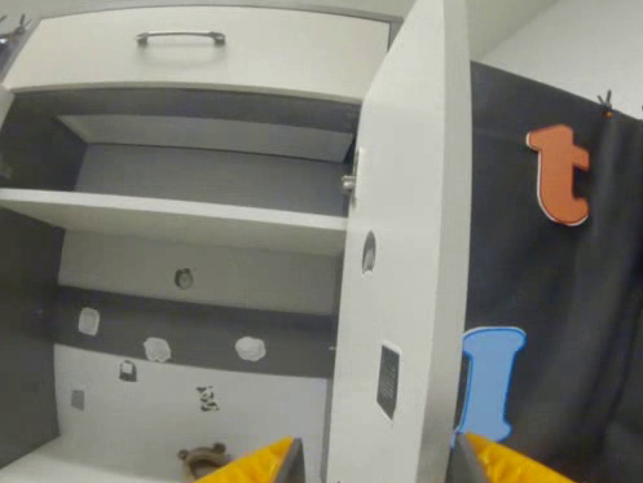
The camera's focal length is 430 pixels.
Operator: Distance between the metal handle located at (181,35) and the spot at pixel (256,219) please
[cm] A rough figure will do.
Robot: 29 centimetres
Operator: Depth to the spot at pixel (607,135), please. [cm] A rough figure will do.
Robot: 88 centimetres
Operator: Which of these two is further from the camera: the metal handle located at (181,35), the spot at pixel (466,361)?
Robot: The spot at pixel (466,361)
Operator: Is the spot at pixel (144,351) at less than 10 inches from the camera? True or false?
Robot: False
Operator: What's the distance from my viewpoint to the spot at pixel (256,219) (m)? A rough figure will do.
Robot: 0.44 metres
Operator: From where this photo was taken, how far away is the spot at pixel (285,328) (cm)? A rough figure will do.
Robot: 68 centimetres
